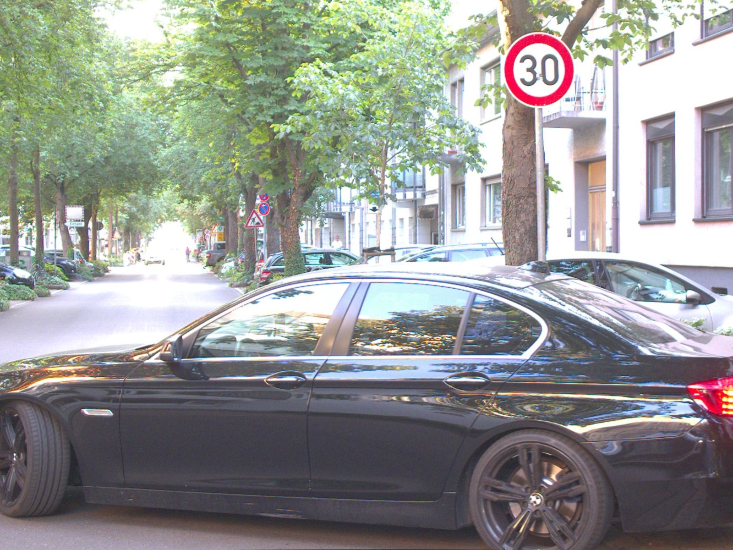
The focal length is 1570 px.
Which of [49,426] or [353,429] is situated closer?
[353,429]

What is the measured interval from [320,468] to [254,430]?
1.26 ft

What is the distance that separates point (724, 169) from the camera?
2679 centimetres

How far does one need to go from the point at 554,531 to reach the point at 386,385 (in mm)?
1071

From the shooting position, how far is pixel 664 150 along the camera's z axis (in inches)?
1175

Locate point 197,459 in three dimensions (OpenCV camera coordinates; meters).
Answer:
(-0.89, 0.96, 8.23)

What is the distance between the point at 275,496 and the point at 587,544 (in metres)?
1.69

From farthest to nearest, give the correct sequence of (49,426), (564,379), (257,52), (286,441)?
(257,52)
(49,426)
(286,441)
(564,379)

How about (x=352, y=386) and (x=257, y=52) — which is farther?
(x=257, y=52)

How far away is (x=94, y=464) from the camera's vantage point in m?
8.69

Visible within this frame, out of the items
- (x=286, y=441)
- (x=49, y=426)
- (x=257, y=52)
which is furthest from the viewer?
(x=257, y=52)

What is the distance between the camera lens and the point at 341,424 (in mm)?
7890

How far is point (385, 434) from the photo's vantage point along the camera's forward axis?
7708 millimetres

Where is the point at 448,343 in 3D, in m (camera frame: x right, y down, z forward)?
(0.49, 0.41, 9.35)

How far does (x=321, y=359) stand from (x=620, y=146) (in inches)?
925

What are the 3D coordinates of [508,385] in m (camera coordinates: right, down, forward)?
(0.68, 0.53, 7.54)

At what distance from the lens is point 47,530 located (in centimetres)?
848

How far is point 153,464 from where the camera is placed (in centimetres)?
833

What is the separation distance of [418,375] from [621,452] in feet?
3.52

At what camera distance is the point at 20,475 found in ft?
29.0

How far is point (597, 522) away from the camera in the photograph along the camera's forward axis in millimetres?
7422

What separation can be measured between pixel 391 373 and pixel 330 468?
0.56m

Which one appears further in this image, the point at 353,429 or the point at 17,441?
the point at 17,441
